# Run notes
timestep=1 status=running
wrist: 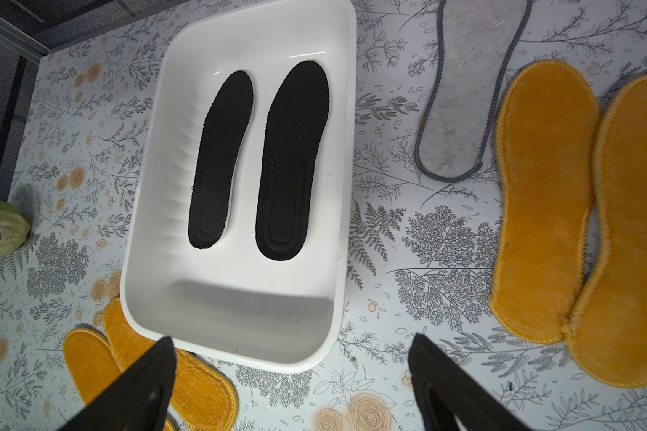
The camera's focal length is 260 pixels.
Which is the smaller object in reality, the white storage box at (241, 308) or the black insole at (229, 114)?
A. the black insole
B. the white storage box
A.
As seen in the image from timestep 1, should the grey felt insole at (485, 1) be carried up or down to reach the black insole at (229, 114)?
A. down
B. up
A.
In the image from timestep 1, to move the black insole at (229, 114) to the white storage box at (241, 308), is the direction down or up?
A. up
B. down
B.
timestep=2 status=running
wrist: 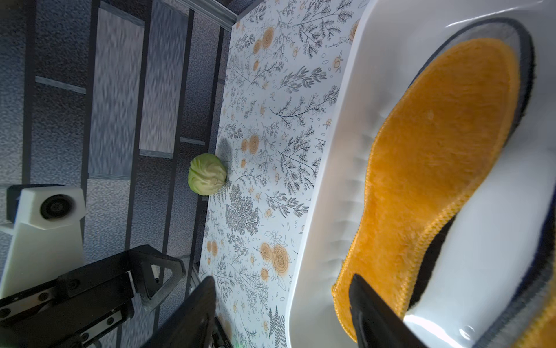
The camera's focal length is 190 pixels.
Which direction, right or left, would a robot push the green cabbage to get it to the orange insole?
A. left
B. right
B.
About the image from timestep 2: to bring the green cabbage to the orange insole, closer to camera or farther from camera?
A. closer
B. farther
A.
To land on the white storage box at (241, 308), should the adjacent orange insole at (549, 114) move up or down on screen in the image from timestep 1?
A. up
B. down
B.
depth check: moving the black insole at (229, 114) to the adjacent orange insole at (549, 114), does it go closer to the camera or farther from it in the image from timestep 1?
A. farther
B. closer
B.
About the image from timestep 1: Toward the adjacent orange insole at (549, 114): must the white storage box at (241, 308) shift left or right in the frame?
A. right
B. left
A.
